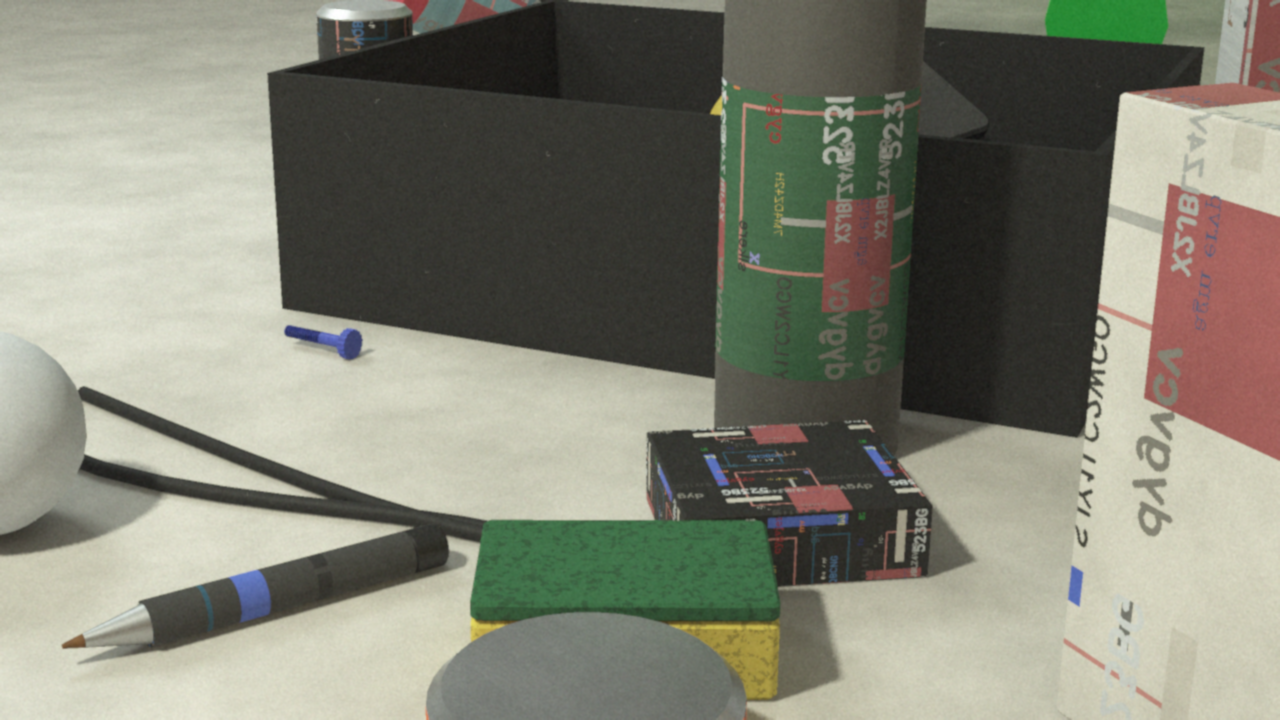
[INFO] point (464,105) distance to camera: 0.79 m
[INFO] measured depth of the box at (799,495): 0.58 m
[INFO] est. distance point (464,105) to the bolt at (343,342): 0.12 m
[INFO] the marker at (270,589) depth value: 0.55 m
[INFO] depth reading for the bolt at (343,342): 0.79 m
